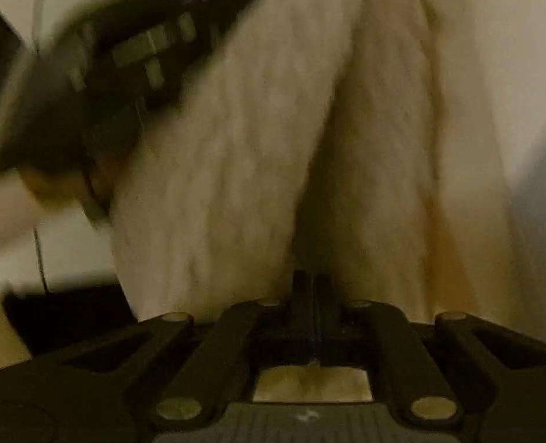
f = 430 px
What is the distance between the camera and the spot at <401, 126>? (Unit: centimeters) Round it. Approx. 13 centimeters
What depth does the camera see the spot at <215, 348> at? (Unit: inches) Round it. Approx. 3 inches
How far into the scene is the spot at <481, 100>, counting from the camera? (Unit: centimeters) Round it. Approx. 12 centimeters
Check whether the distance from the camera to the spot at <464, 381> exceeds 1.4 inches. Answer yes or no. Yes
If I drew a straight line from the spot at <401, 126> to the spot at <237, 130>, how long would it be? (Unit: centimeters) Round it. Approx. 5 centimeters
